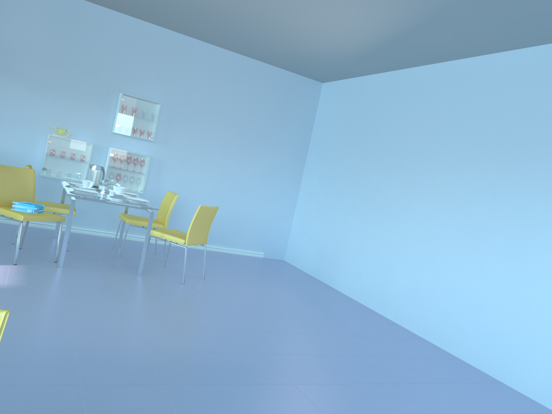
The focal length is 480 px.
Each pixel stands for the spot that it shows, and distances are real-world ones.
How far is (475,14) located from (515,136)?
3.16 feet

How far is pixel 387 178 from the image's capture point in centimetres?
488

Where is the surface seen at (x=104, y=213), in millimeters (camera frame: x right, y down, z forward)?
(-1979, 78, 5510)

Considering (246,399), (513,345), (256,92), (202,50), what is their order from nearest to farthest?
(246,399) < (513,345) < (202,50) < (256,92)

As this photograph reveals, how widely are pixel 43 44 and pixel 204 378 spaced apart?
4.22 metres

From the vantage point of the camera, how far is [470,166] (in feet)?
12.9

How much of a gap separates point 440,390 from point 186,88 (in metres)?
4.33

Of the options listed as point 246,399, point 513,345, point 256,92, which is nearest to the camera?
point 246,399

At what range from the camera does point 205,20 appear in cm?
492

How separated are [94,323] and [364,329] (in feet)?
7.06

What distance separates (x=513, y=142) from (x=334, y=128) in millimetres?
2662

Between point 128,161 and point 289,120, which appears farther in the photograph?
point 289,120

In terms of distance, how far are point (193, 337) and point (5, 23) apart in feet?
13.0

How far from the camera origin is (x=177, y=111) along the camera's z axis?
5.72 meters

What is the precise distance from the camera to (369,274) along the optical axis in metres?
4.87

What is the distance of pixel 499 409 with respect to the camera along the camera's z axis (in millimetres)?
2790

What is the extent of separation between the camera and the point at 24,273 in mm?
3452

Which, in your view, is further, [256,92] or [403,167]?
[256,92]

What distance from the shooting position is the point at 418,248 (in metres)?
4.29

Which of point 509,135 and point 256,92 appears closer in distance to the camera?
point 509,135

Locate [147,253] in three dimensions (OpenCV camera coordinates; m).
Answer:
(-1.37, 0.50, 5.09)

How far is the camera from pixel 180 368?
2.41 m

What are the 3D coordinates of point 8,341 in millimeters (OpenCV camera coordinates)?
(-1285, 646, 2296)
